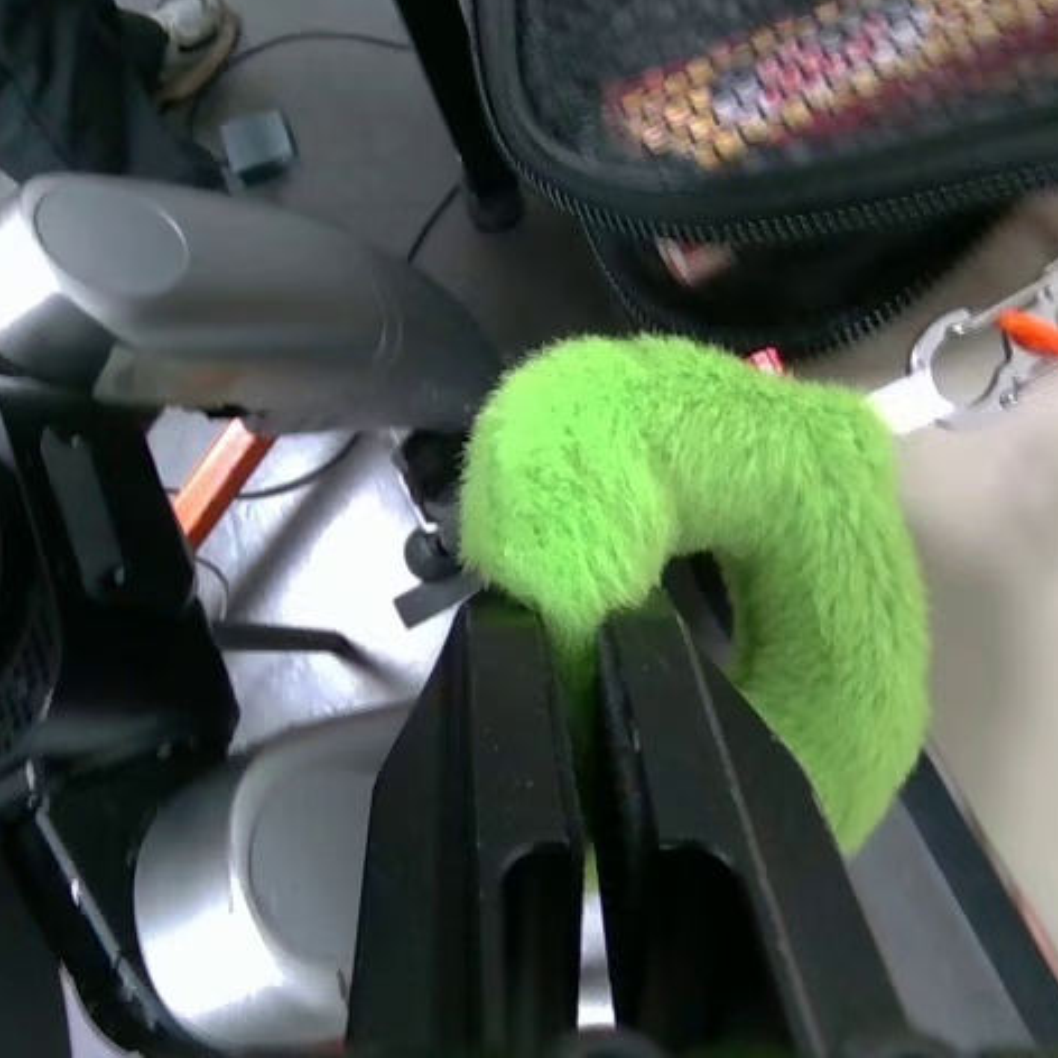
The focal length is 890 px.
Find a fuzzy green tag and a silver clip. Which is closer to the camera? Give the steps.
Fuzzy green tag: at (747, 496), depth ≈ 9.8 cm
Silver clip: at (1041, 319), depth ≈ 15.7 cm
Depths: 9.8 < 15.7
Closer: fuzzy green tag
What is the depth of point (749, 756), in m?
0.07
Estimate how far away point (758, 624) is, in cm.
10.3
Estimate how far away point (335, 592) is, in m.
1.19
